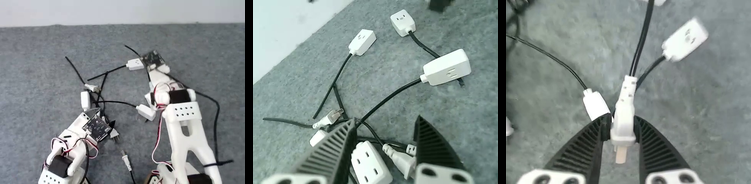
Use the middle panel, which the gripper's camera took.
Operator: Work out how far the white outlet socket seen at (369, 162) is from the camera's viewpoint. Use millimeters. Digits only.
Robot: 182
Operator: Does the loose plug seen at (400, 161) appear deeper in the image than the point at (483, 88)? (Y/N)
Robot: N
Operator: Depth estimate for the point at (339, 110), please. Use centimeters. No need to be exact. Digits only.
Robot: 25
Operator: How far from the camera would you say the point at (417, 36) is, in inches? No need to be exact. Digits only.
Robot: 11
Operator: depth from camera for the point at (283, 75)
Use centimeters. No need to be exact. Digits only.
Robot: 38
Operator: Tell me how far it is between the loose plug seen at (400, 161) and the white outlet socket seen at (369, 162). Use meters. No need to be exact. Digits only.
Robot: 0.03
